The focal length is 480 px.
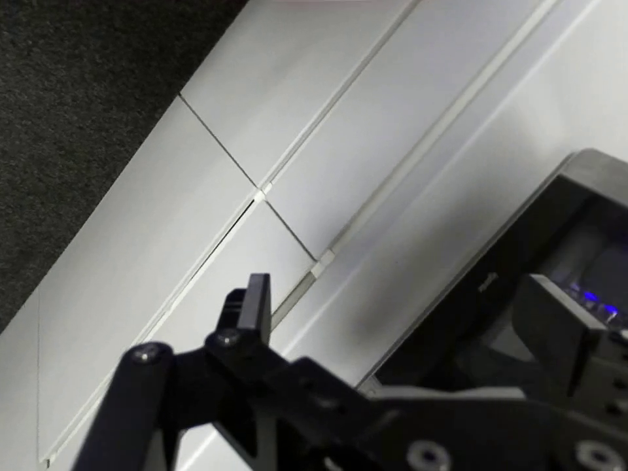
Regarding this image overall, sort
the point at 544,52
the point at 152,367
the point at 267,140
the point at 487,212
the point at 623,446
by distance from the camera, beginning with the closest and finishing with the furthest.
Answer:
the point at 623,446, the point at 152,367, the point at 544,52, the point at 487,212, the point at 267,140

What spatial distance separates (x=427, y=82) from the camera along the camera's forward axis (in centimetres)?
53.9

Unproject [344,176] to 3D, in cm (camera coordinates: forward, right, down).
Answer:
(55.8, 3.5, -6.9)

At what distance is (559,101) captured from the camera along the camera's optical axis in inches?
19.81

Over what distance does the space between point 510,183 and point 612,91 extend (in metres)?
0.147

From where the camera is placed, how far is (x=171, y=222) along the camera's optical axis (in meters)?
0.802

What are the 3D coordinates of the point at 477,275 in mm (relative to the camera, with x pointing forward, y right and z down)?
(602, 205, 50)

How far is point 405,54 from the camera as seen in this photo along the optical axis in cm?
58.4

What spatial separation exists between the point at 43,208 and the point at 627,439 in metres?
1.220

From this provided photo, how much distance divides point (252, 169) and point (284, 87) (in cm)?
14.7

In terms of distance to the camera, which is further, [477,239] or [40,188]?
[40,188]

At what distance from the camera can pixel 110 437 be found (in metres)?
0.083

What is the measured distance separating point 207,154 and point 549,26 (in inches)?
21.31

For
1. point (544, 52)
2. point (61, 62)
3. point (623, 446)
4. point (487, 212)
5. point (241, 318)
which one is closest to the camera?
point (623, 446)

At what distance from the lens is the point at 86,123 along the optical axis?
1.036 metres

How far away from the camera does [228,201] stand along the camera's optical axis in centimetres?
70.2

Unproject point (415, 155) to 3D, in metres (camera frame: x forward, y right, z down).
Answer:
(0.508, 0.107, -0.085)

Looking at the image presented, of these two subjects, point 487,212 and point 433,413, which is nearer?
point 433,413

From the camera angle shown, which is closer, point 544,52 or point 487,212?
point 544,52

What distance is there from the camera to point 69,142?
1040 millimetres

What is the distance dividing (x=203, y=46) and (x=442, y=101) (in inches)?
28.18

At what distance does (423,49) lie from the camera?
0.567 m

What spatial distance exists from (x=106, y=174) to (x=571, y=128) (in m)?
0.962
